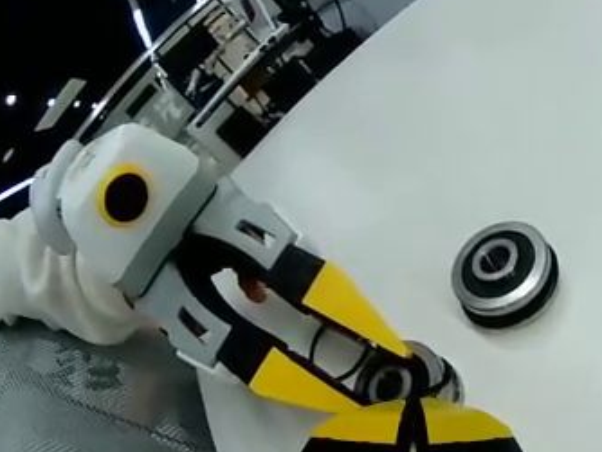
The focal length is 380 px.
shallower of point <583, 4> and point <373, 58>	Point <583, 4>
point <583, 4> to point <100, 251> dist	15.8 in
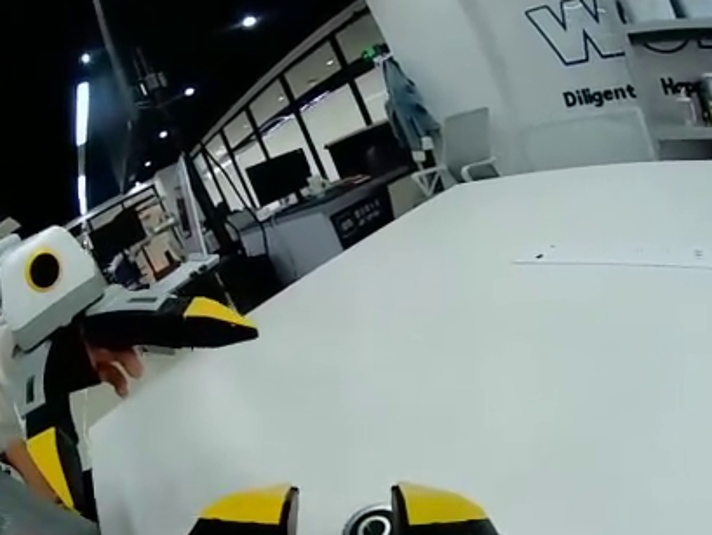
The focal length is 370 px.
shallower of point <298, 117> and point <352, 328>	Point <352, 328>
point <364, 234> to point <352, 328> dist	78.1 in
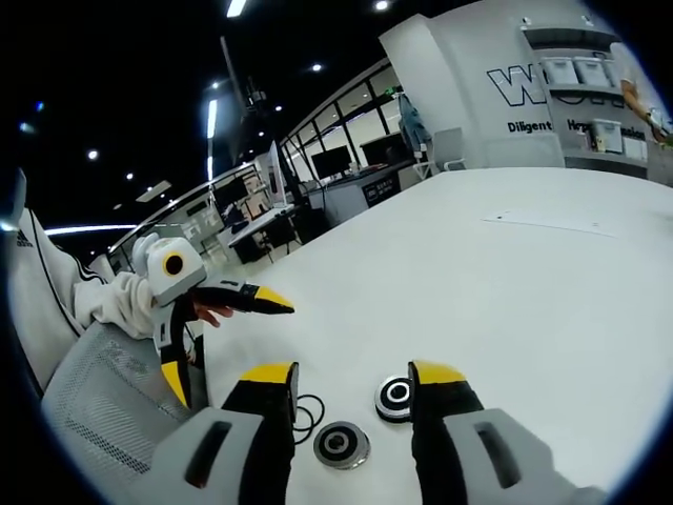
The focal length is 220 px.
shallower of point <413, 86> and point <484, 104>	Point <484, 104>
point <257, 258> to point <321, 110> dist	130.1 in
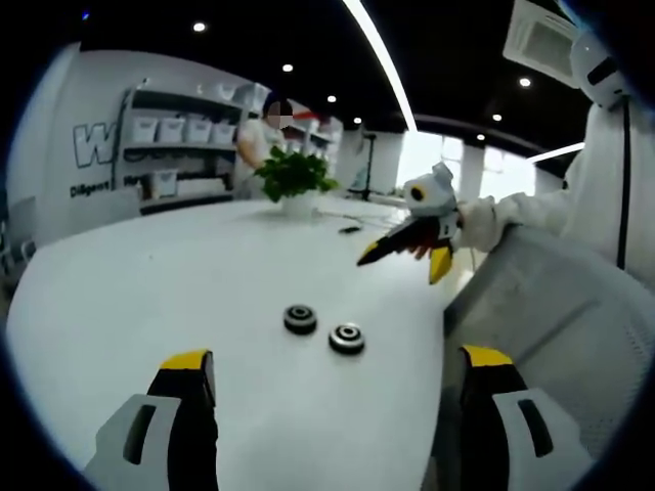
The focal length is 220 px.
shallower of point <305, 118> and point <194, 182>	Point <194, 182>
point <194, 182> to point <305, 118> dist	90.9 in
